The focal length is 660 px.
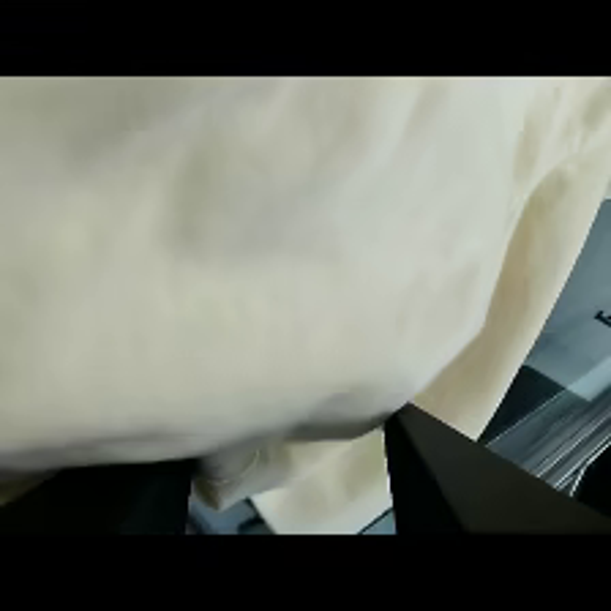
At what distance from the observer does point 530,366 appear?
385mm

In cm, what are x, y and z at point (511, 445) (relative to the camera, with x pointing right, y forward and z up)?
(14.1, 40.7, -8.1)

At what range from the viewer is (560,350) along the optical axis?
1.317 ft

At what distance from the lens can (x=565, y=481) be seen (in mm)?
504

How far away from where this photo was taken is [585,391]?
46.2cm

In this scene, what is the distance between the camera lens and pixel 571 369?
16.77 inches

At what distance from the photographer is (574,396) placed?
0.451 meters

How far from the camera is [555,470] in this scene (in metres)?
0.497

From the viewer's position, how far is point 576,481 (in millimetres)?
520

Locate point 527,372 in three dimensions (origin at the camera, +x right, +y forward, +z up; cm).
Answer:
(14.3, 38.4, -3.3)

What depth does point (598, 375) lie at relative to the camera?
0.462 metres

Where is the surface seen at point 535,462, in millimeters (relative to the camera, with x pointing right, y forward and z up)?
(177, 461, -103)
